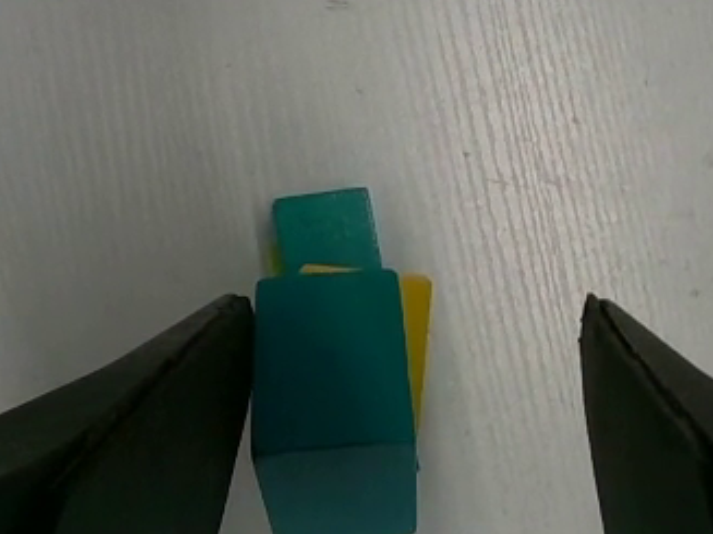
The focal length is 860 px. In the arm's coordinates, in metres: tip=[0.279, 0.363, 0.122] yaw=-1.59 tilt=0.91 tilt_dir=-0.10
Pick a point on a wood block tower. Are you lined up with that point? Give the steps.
Wood block tower: pixel (334, 410)
Going straight down, the gripper lands at: (415, 319)
Offset right in the image ≈ -0.014 m
Offset up in the image ≈ -0.013 m
Image right, in the arm's axes = (cos(yaw), sin(yaw)) = (cos(-1.59), sin(-1.59)) = (-0.019, -1.000)
Image up, in the arm's axes = (-sin(yaw), cos(yaw)) = (1.000, -0.019)
Move = offset right · image right + offset up · image up = -0.014 · (-0.019, -1.000) + (-0.013) · (1.000, -0.019) = (-0.013, 0.014) m
New position = tip + move = (0.279, 0.363) + (-0.013, 0.014) = (0.266, 0.377) m
Length of the move = √((-0.013)² + 0.014²) = 0.019 m
Lined up (within 0.02 m)? 0.019 < 0.02, so yes
